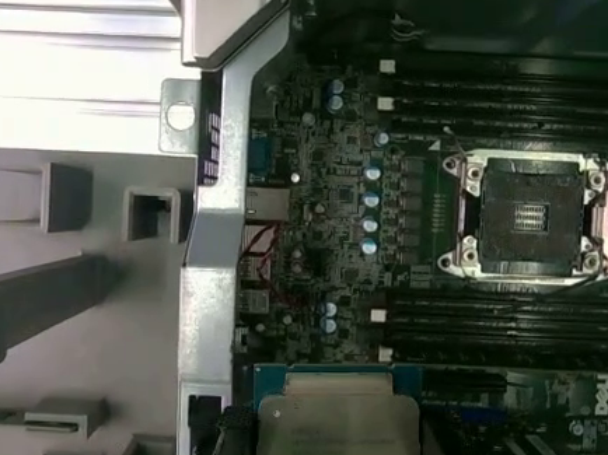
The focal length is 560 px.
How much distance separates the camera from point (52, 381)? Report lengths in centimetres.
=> 33.4 centimetres
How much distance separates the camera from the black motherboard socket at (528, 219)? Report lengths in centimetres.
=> 31.4 centimetres
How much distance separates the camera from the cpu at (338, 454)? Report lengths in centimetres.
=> 14.3 centimetres
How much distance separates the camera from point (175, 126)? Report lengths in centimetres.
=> 18.0 centimetres
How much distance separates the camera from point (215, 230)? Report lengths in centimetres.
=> 17.6 centimetres
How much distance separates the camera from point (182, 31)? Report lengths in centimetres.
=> 17.3 centimetres
